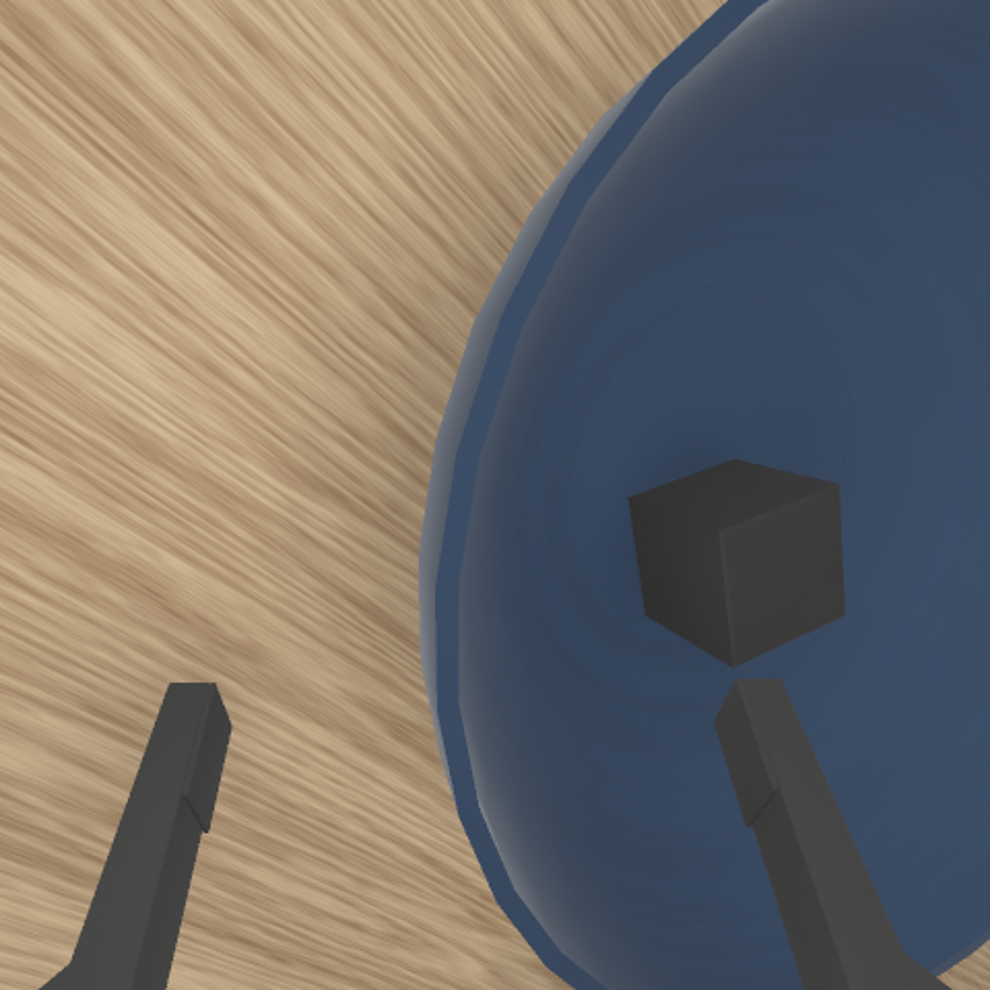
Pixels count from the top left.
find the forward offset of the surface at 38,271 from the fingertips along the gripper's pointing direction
3.9 centimeters
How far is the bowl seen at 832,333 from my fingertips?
12.3 centimeters
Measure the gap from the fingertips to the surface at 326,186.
9.9 centimeters
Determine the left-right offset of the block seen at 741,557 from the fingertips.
Right: 5.2 centimeters
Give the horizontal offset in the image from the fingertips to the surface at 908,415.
Right: 11.3 centimeters
